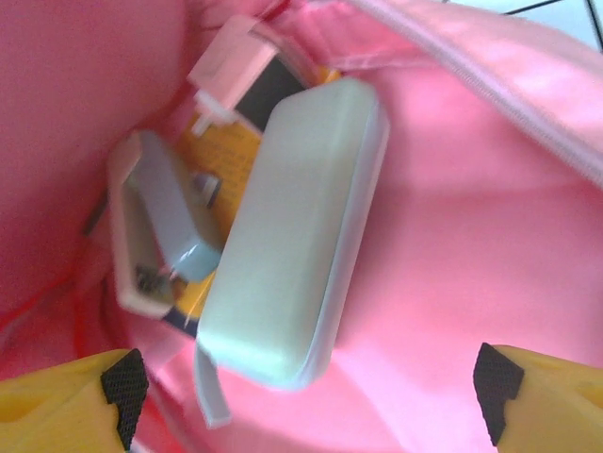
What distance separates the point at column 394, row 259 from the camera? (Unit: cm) Approx. 20.9 centimetres
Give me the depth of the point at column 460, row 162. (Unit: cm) Approx. 20.0 centimetres
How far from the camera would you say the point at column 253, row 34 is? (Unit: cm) Approx. 24.1 centimetres
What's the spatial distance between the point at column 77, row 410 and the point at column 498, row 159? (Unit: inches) Approx. 7.9 inches
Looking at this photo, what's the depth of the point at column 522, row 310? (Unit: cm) Approx. 17.6 centimetres
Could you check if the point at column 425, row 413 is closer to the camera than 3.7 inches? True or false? False
